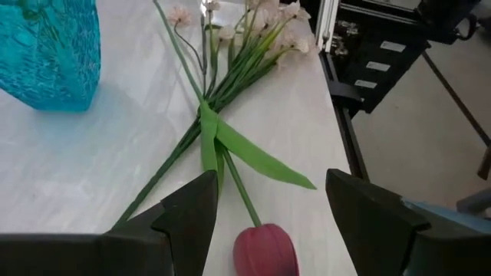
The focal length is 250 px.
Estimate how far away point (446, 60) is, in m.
2.233
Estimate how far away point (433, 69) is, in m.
2.112
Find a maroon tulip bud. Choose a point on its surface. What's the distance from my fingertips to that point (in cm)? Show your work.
Where the fingertips would meet: pixel (270, 184), depth: about 11.0 cm
Maroon tulip bud: pixel (265, 249), depth: about 13.3 cm
Forward = object depth - fingertip depth = 13.3 - 11.0 = 2.3 cm
Right of the fingertips: about -0.1 cm
Down from the fingertips: about 4.0 cm
Distance = sqrt(forward^2 + right^2 + down^2) = sqrt(2.3^2 + (-0.1)^2 + 4.0^2) = 4.6 cm
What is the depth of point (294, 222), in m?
0.179
